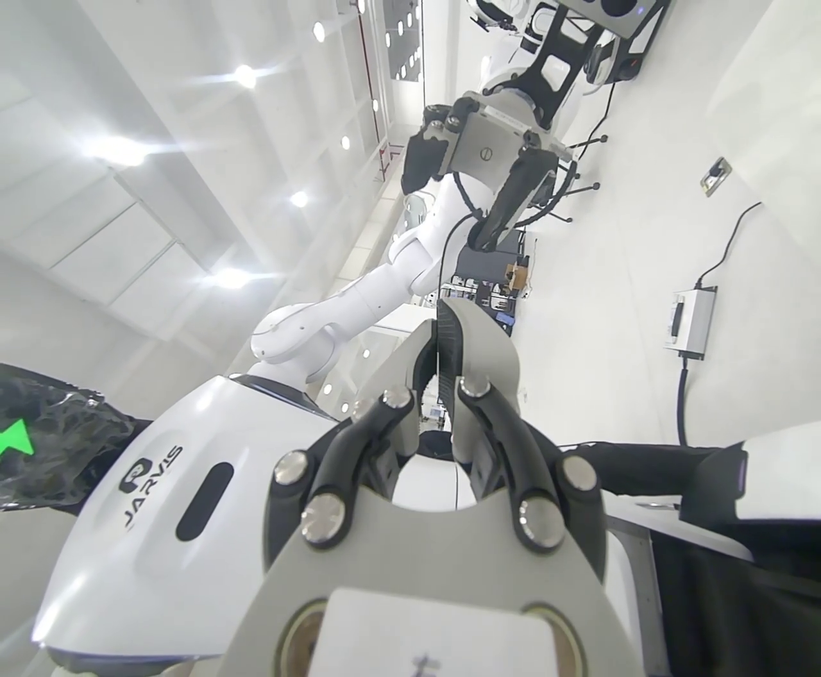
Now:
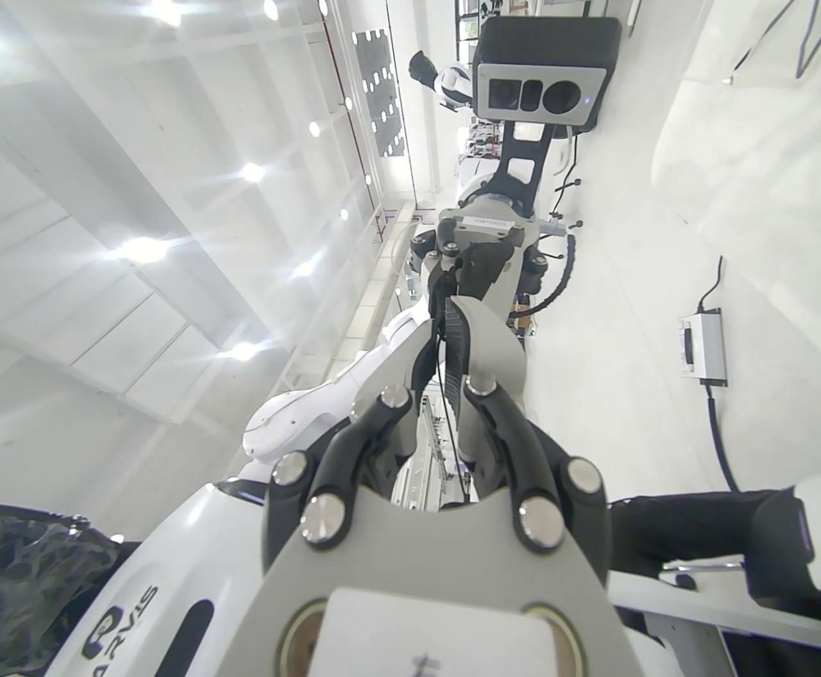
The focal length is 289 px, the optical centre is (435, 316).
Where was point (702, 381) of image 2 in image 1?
[680, 353]
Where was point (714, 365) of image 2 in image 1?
[696, 339]
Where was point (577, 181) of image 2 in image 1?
[604, 137]
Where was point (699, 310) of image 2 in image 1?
[696, 286]
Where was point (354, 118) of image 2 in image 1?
[366, 24]
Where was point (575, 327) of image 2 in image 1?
[569, 294]
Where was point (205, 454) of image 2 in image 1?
[194, 372]
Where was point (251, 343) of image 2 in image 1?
[240, 271]
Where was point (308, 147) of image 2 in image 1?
[310, 54]
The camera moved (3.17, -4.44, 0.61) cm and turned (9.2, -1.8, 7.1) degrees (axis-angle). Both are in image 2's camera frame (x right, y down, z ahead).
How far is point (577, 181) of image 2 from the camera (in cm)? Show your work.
Same point in image 1: (604, 137)
Lens distortion: small
Without the rotation = (604, 137) rotated by (-9.2, 1.8, -7.1) degrees = (582, 175)
Shift in y = 175 − 181 = -6 px, too small to triangulate
Depth ≈ 255.3 cm
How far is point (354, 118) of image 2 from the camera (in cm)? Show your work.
Same point in image 1: (366, 24)
Lens distortion: small
Without the rotation = (366, 24) rotated by (-9.2, 1.8, -7.1) degrees = (356, 115)
Shift in y = 115 − 118 = -3 px, too small to triangulate
Depth ≈ 620.4 cm
